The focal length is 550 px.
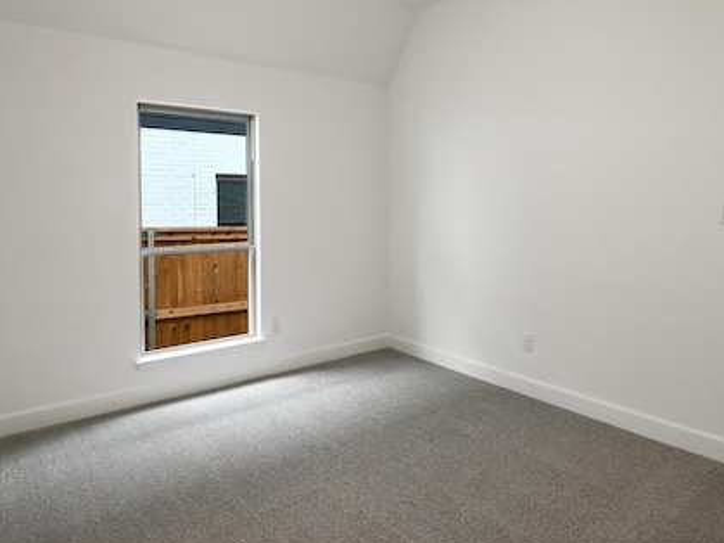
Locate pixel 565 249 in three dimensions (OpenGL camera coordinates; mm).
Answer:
(1298, 137, -3452)

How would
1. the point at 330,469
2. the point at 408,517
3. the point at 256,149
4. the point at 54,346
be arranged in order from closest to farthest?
the point at 408,517 < the point at 330,469 < the point at 54,346 < the point at 256,149

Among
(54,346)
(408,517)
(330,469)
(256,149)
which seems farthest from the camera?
(256,149)

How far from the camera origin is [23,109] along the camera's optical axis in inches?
128

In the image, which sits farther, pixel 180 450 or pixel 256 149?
pixel 256 149

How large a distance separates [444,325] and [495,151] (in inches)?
56.9

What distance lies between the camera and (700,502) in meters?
2.38

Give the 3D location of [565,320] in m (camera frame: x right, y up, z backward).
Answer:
(1.31, -0.32, -3.50)

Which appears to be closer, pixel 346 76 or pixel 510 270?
pixel 510 270

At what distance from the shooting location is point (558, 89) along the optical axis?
3.41 metres

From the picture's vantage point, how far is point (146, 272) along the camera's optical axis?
429 cm

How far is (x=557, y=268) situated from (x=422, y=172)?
59.9 inches

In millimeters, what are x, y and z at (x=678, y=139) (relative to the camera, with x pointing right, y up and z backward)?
(1673, 699, -2844)

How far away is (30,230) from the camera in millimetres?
3312

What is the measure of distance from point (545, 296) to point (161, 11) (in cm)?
304

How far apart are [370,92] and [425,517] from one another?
3.56 meters

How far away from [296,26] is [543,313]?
2.67 m

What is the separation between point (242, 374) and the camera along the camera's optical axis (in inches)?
166

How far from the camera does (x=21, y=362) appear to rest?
3.34m

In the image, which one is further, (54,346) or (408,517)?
(54,346)

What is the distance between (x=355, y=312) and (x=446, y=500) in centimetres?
250

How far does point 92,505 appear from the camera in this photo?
8.26 ft

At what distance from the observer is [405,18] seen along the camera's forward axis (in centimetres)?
436
